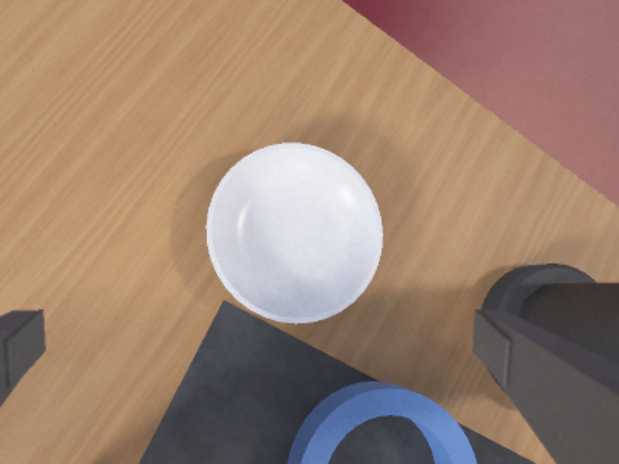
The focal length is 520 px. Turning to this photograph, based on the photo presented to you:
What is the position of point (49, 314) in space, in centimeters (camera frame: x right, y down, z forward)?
(-14.0, 4.5, 27.8)

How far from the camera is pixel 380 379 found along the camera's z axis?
0.322m

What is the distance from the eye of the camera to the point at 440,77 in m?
0.358

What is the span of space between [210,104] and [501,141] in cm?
20.0

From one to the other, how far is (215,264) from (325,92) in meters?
0.135

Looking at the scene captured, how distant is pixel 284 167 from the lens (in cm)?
31.1

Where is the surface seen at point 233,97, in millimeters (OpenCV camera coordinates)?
(-48, -85, 319)

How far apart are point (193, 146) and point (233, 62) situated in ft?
0.202

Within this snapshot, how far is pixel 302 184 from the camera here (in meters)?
0.318

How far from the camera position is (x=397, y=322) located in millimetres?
329

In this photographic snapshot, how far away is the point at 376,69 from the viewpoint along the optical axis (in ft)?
1.136

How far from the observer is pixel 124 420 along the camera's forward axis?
28.3 cm

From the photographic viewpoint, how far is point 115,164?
0.970ft

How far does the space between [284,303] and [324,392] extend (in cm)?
5.8
